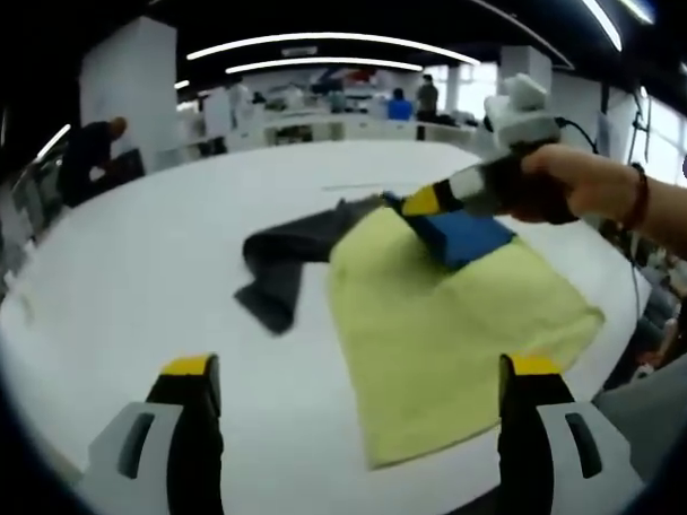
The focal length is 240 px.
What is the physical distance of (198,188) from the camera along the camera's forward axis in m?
0.60

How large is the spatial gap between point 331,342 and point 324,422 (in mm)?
80

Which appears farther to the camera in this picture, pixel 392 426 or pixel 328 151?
pixel 328 151

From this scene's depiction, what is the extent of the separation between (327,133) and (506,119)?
15.506 feet

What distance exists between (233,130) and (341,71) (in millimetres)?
4766

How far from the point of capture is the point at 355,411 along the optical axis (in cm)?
16.3

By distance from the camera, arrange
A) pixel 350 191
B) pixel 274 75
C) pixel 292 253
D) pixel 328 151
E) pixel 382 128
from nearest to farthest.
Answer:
pixel 292 253 < pixel 350 191 < pixel 328 151 < pixel 382 128 < pixel 274 75

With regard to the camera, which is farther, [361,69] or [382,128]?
[361,69]

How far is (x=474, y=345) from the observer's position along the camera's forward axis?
0.20 meters

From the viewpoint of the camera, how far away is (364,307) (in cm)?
25.4

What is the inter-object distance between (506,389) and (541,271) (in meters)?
0.33

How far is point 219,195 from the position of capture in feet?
1.76

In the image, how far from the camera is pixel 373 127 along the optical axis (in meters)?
2.18

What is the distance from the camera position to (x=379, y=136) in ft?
7.38

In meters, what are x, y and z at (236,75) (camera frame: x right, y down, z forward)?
(-2.807, -4.610, 4.350)

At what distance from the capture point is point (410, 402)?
167 millimetres

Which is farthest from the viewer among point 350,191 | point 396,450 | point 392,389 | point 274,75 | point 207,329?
point 274,75

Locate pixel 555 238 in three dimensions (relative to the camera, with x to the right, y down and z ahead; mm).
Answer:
(454, -40, 367)

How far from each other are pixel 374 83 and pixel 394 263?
21.754 ft

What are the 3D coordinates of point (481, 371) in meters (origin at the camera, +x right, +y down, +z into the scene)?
(0.128, 0.108, 0.180)

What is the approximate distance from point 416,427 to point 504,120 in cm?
26.6

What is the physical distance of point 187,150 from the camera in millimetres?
2166
